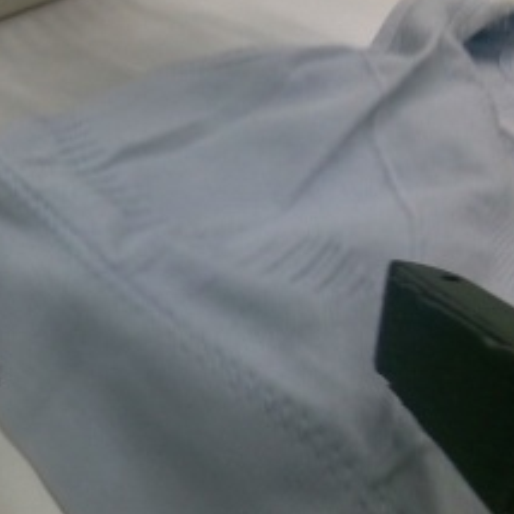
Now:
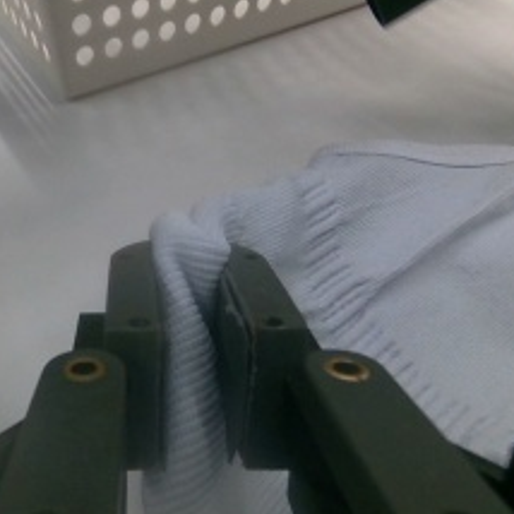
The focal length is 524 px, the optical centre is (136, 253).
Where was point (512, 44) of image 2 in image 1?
[223, 1]
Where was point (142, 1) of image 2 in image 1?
out of view
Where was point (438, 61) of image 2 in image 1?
[160, 20]
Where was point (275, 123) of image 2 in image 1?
[6, 87]
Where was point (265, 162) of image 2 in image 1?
out of view
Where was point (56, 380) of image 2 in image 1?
on the gripper
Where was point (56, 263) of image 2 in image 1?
out of view
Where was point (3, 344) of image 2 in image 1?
out of view
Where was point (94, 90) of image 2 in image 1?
out of view
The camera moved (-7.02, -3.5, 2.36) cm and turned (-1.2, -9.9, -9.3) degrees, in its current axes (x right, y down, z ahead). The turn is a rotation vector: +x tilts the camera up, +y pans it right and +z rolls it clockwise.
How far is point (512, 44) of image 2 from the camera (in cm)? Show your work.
In image 1: (223, 1)
Lens distortion: too large to triangulate
Estimated depth: about 28.0 cm
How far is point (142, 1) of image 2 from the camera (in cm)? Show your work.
In image 1: out of view, so can't triangulate
Estimated depth: about 24.0 cm
